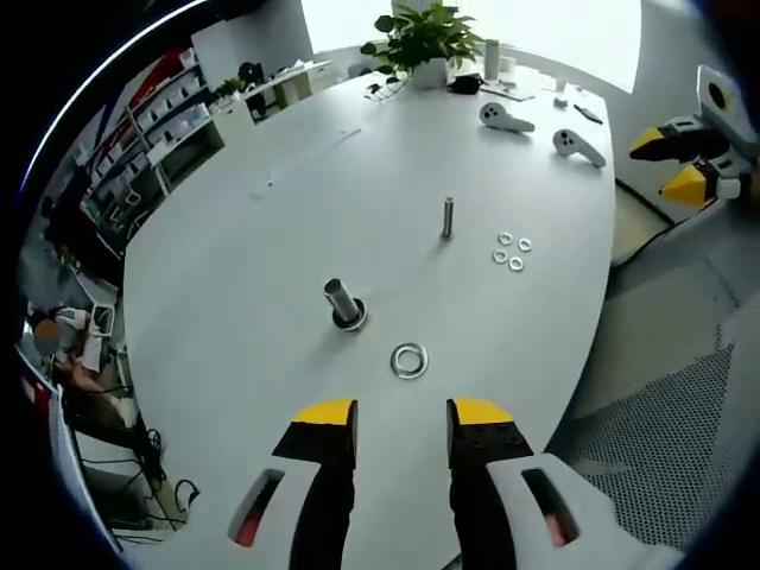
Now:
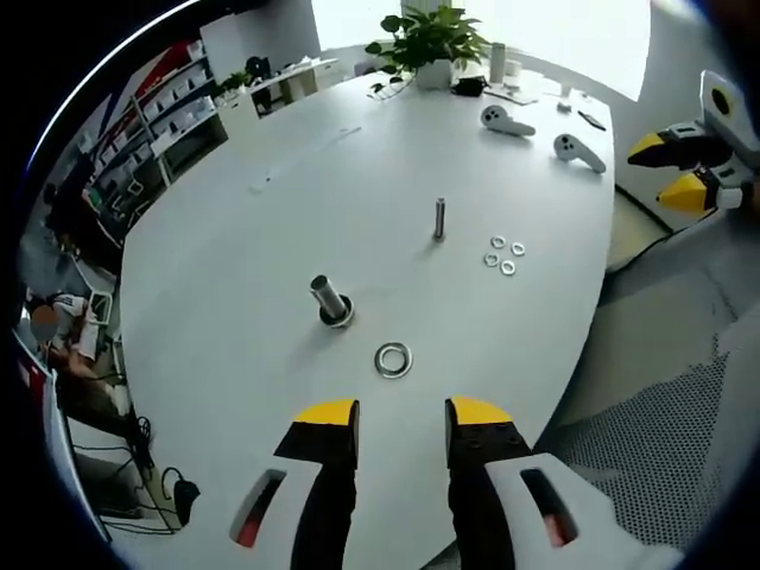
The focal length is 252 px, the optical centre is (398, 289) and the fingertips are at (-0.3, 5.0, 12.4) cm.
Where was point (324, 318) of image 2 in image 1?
[337, 322]
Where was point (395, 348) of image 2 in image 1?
[411, 348]
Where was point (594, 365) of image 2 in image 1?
[603, 359]
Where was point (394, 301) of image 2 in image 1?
[406, 301]
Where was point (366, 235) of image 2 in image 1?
[373, 237]
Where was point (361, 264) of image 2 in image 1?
[371, 266]
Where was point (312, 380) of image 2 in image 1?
[326, 384]
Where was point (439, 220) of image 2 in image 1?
[448, 219]
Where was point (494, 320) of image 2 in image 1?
[505, 317]
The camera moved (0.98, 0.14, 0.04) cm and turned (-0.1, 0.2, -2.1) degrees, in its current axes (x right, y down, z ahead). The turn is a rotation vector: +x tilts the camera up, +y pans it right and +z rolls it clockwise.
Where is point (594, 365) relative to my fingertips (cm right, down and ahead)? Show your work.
In image 1: (603, 359)
Lens distortion: too large to triangulate
Depth by eye ≈ 20.1 cm
Right of the camera ≈ 21.2 cm
Down from the camera ≈ 8.2 cm
From the fingertips = (right, down, depth) - fingertips = (21.2, 8.2, 20.1) - (-0.3, 5.0, 12.4) = (21.5, 3.2, 7.7) cm
Between the fingers? no
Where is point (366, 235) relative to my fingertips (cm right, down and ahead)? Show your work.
In image 1: (373, 237)
Lens distortion: small
With the camera's turn undone = (373, 237) rotated by (0.1, -0.2, 2.1) degrees = (374, 236)
Disparity in x = 374 - 366 = 8 px, too small to triangulate
Depth by eye ≈ 30.8 cm
Right of the camera = (x - centre x) × depth / focal length = (366 - 398) × 30.8 / 252 = -3.9 cm
Down from the camera = (y - centre y) × depth / focal length = (235 - 289) × 30.8 / 252 = -6.6 cm
From the fingertips = (right, down, depth) - fingertips = (-3.9, -6.6, 30.8) - (-0.3, 5.0, 12.4) = (-3.6, -11.6, 18.4) cm
Between the fingers? no
